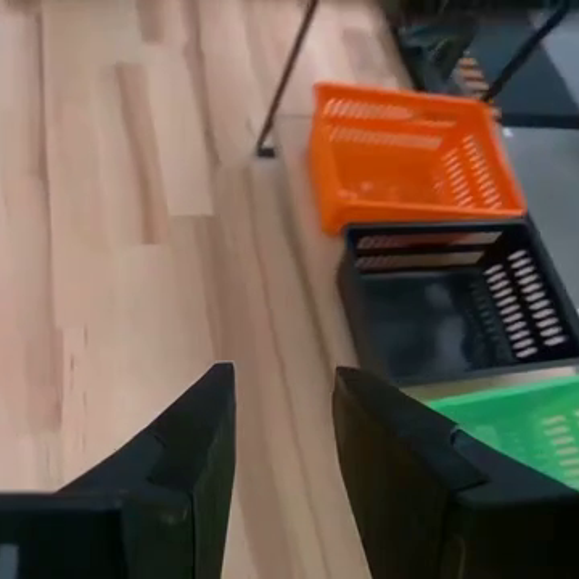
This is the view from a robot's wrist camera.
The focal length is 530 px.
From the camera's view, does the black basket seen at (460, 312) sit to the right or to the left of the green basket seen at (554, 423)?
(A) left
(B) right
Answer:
(A)
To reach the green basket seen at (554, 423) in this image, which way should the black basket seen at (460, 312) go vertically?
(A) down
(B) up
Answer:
(A)
